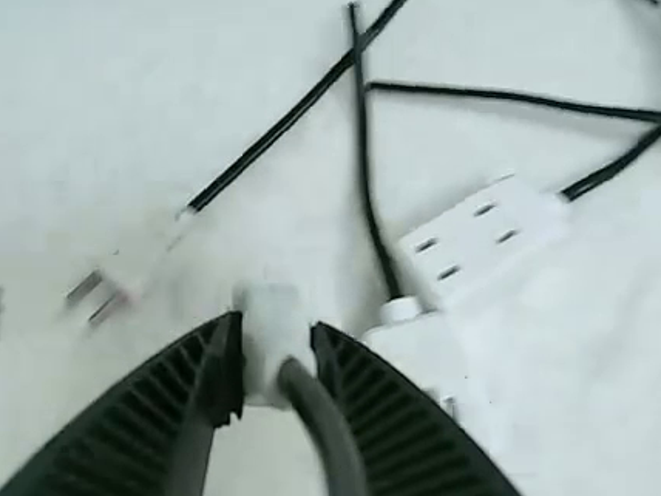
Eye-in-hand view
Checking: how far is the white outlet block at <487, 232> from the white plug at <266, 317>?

11.1 cm.

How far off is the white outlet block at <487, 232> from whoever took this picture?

22.8 cm.

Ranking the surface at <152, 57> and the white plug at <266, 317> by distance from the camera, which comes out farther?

The surface at <152, 57>.

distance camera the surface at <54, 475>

8.9 cm.

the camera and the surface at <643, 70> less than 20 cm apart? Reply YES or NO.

NO.

